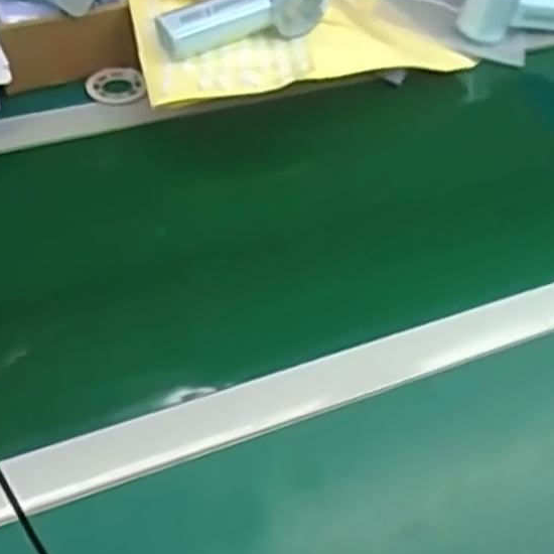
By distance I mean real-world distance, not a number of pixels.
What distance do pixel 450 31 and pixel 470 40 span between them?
0.027 m

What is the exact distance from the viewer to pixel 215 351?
0.900 m

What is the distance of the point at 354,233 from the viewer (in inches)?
36.11

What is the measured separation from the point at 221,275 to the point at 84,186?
184 millimetres

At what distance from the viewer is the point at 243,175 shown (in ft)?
2.801

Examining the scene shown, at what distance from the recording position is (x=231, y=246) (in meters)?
0.880

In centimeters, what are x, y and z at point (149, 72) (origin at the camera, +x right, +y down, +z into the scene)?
(-11.4, -18.3, 69.2)

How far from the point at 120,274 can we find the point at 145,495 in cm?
33.6

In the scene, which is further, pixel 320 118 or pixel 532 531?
pixel 320 118

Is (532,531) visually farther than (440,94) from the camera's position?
No

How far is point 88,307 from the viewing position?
0.846m

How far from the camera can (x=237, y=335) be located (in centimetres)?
90.7

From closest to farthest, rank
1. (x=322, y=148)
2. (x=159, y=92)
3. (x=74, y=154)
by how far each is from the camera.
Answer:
(x=159, y=92) < (x=74, y=154) < (x=322, y=148)

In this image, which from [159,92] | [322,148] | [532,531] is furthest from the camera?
[322,148]

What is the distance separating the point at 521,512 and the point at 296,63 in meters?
0.420

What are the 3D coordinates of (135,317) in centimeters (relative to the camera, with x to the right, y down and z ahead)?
(-15.7, 4.5, 86.6)

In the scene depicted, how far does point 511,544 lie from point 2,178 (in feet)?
1.840

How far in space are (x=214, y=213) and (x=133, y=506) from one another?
0.380m

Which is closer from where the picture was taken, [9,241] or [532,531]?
[532,531]

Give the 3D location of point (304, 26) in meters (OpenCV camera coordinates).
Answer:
(0.026, -0.239, 0.736)

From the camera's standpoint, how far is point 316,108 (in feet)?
2.738

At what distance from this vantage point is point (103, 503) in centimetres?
55.1

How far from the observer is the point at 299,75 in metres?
0.682
